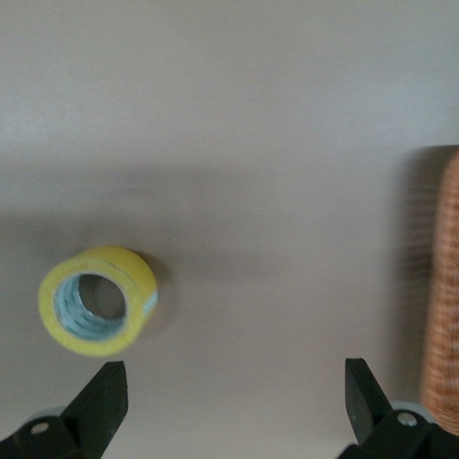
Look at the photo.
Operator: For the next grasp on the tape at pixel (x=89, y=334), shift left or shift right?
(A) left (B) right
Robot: A
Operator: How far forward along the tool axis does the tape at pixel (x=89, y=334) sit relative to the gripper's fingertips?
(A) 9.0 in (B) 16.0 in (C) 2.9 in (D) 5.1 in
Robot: A
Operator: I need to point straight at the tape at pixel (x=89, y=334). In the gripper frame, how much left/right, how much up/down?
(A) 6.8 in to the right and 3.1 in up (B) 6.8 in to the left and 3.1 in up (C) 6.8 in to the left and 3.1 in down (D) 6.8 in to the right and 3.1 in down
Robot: C
